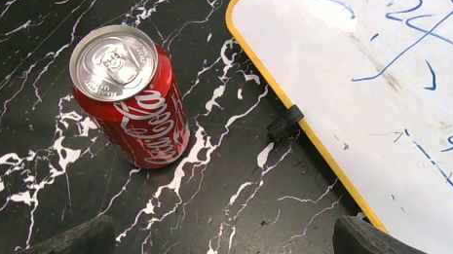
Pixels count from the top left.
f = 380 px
Prompt: Any idea how wide the red cola can at [122, 73] is?
A. 6.0 cm
B. 2.9 cm
C. 12.4 cm
D. 1.4 cm
Response: A.

Prompt: Camera-to-whiteboard range?
A. 43.3 cm
B. 27.5 cm
Response: B.

Prompt: how far apart the whiteboard at [412, 54] and the red cola can at [122, 73]
A. 20.2 cm
B. 10.4 cm
Response: A.

